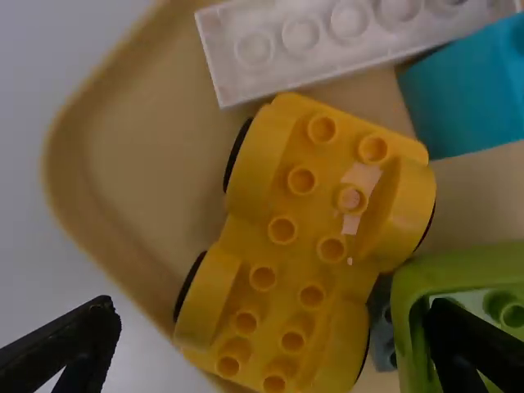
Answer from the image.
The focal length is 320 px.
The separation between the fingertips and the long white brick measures 0.09 meters.
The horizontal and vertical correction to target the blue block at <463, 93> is 0.06 meters to the right and 0.06 meters up.
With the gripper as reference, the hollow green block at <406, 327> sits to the right.
